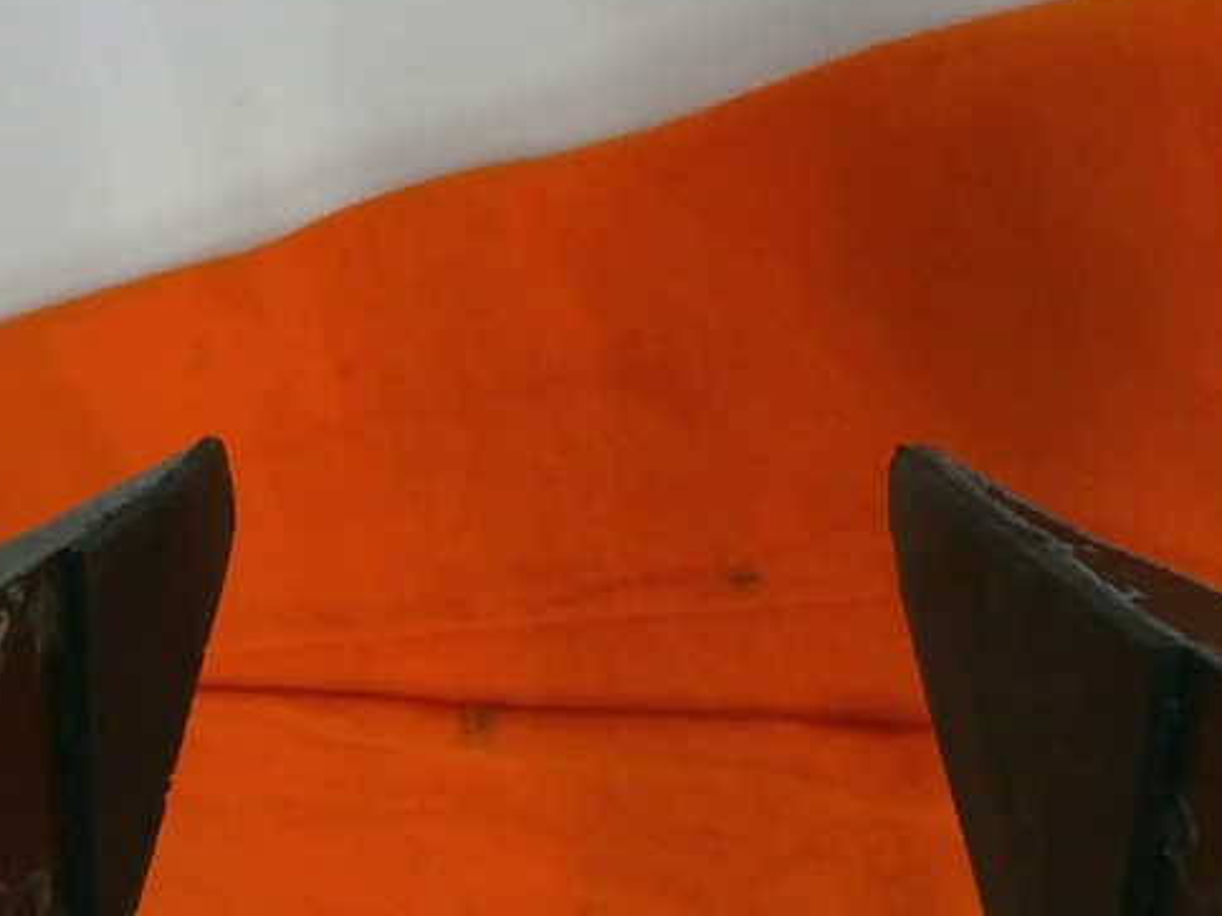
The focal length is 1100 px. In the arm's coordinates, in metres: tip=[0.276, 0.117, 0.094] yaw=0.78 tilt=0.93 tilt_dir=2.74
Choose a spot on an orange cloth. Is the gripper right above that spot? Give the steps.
Orange cloth: pixel (560, 383)
Spot straight below the gripper: (744, 408)
Error right in the image ~ -0.042 m
Error up in the image ~ 0.003 m
Image right, in the arm's axes = (cos(yaw), sin(yaw)) = (cos(0.78), sin(0.78)) = (0.711, 0.703)
Image up, in the arm's axes = (-sin(yaw), cos(yaw)) = (-0.703, 0.711)
Move = error right * image right + error up * image up = -0.042 * (0.711, 0.703) + 0.003 * (-0.703, 0.711) = (-0.032, -0.027) m
Target = tip + move = (0.276, 0.117) + (-0.032, -0.027) = (0.244, 0.090) m
Distance to move = sqrt((-0.032)**2 + (-0.027)**2) = 0.042 m
Lined up (within 0.02 m)? 0.042 >= 0.02, so no
